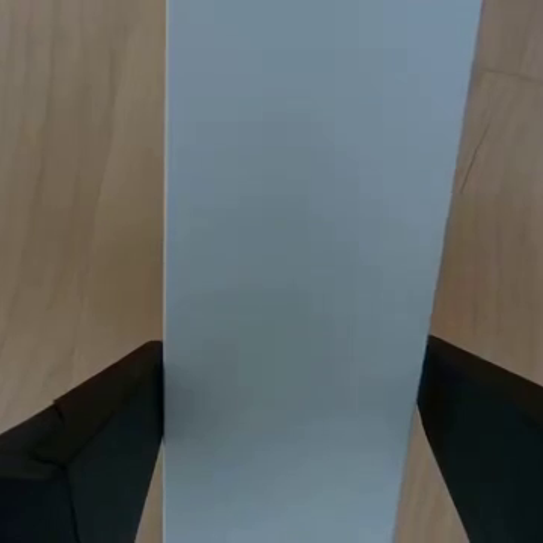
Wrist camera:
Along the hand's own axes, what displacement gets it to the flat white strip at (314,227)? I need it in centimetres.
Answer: right by 0.3 centimetres, up by 3.4 centimetres, back by 1.3 centimetres
